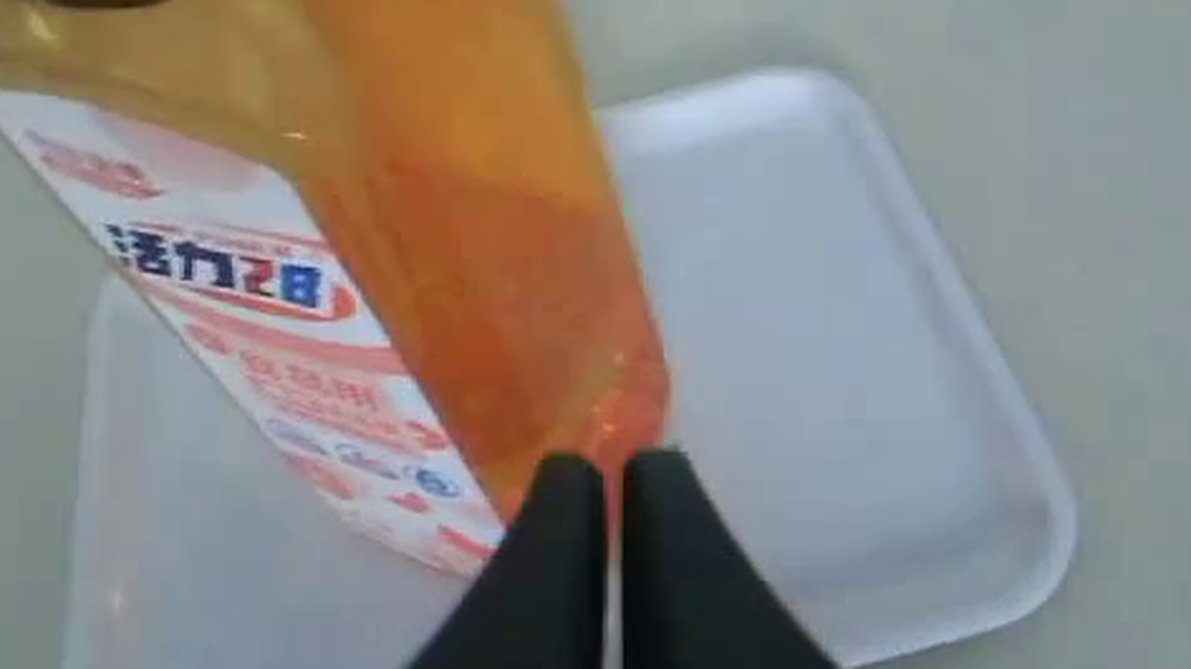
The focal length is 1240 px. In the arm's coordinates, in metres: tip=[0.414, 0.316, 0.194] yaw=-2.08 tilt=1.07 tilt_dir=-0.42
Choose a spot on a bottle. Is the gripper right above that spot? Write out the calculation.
Bottle: at (372, 157)
Spot straight below the gripper: below the image
Offset right in the image ≈ -0.039 m
Offset up in the image ≈ 0.071 m
Image right, in the arm's axes = (cos(yaw), sin(yaw)) = (cos(-2.08), sin(-2.08)) = (-0.487, -0.873)
Image up, in the arm's axes = (-sin(yaw), cos(yaw)) = (0.873, -0.487)
Move = offset right · image right + offset up · image up = -0.039 · (-0.487, -0.873) + 0.071 · (0.873, -0.487) = (0.081, -0.001) m
Goal = tip + move = (0.414, 0.316) + (0.081, -0.001) = (0.495, 0.315) m
Distance to move = √(0.081² + (-0.001)²) = 0.081 m
Lined up (within 0.02 m)? 0.081 ≥ 0.02, so no
